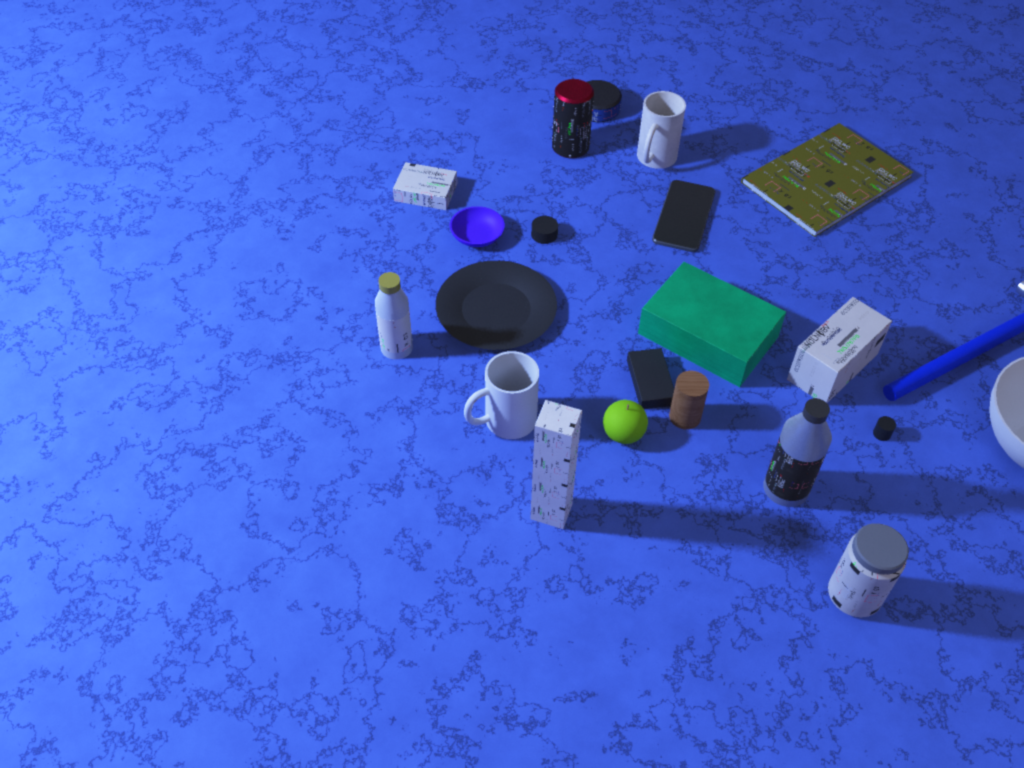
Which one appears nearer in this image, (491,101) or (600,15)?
(491,101)

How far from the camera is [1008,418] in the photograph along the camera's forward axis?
148.5 centimetres

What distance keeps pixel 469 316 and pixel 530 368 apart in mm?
205

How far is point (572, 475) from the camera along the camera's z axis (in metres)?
1.321

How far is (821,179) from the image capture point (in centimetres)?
179.7

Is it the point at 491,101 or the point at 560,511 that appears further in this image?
the point at 491,101

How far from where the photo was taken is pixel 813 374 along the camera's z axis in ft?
4.891

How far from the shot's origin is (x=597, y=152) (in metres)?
1.852

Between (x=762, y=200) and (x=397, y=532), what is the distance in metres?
0.859

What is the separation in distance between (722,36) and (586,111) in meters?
0.478

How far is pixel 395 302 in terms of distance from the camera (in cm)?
147.0

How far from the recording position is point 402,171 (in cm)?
177.3

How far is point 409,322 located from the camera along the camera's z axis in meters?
1.518

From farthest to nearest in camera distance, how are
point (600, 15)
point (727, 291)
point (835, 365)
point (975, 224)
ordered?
point (600, 15) > point (975, 224) > point (727, 291) > point (835, 365)

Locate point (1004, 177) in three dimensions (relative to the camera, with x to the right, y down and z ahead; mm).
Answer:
(846, -355, 1823)

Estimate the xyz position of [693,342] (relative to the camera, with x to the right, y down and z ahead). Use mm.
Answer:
(261, -60, 1526)

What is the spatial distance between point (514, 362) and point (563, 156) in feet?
1.777
